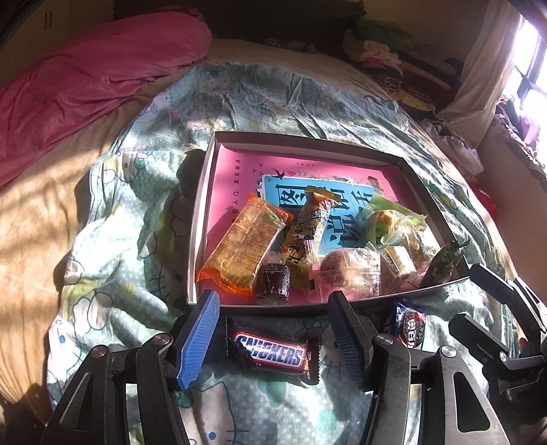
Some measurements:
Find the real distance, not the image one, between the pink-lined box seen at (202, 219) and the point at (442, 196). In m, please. Straight-line distance, the pink-lined box seen at (202, 219) to the point at (442, 196): 0.382 m.
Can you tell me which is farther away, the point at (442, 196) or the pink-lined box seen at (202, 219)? In terms of distance to the camera, between the point at (442, 196) and the pink-lined box seen at (202, 219) the larger belongs to the point at (442, 196).
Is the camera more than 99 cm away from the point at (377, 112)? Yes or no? no
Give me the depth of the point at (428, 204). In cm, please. In camera coordinates, the point at (428, 204) has a depth of 27.7 cm.
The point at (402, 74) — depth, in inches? The distance from the camera to the point at (402, 74) is 47.6 in.
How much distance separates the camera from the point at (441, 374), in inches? The range from the camera to the point at (441, 374) is 1.8 in.
